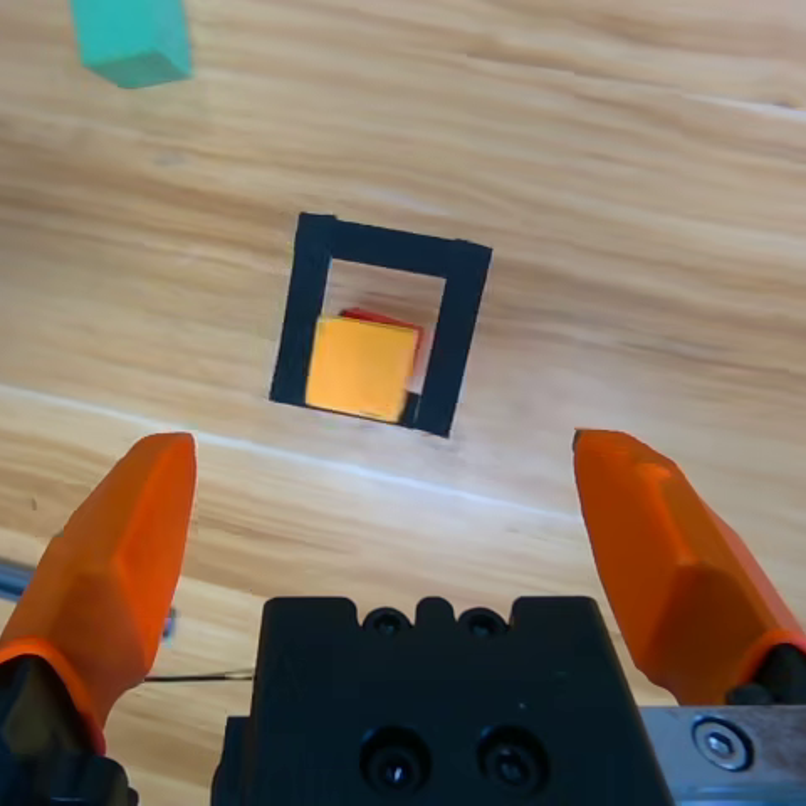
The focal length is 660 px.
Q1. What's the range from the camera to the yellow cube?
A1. 27.6 cm

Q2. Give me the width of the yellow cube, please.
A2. 4.1 cm

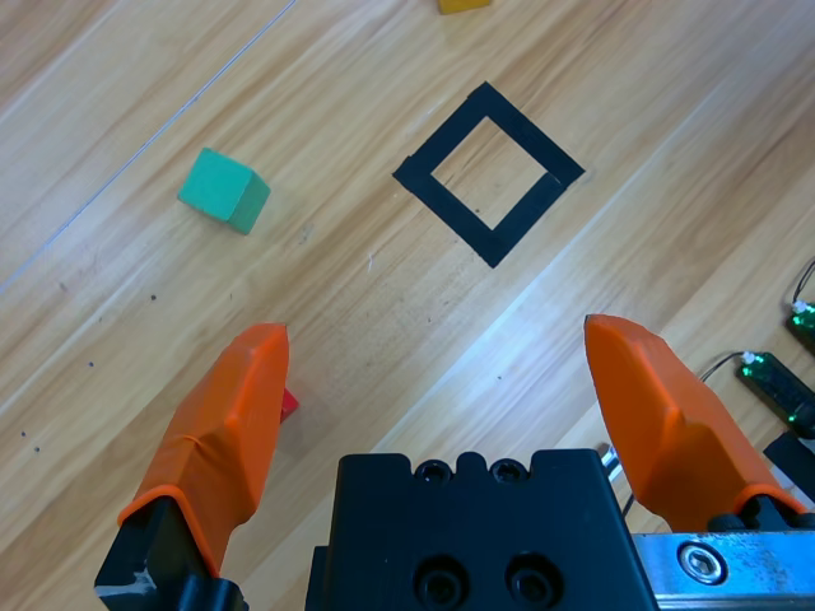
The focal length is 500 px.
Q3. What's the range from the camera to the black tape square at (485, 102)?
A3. 37.8 cm

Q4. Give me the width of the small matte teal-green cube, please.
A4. 5.4 cm

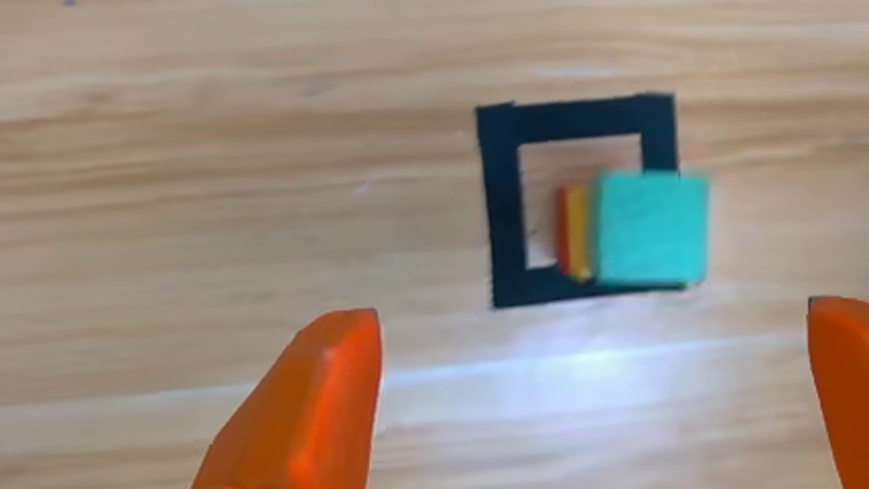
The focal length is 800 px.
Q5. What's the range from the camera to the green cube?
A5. 29.4 cm

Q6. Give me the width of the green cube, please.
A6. 4.3 cm

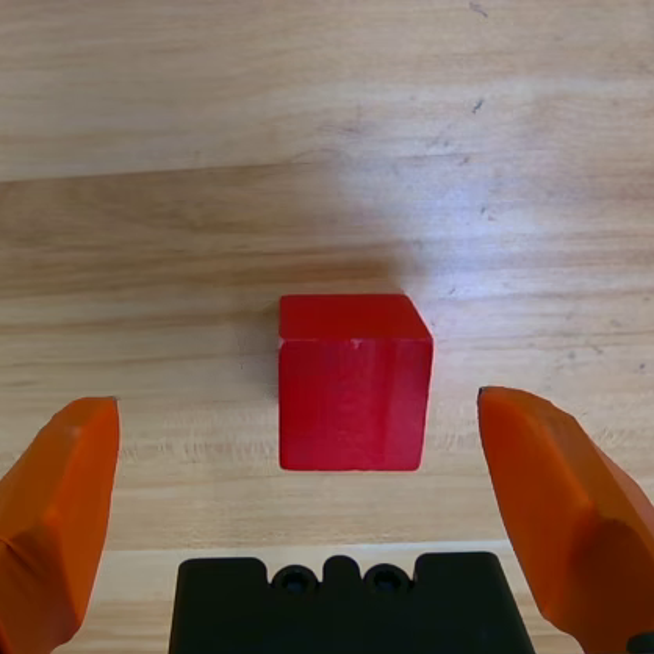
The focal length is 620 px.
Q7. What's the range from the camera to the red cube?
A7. 15.6 cm

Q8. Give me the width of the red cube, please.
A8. 3.9 cm

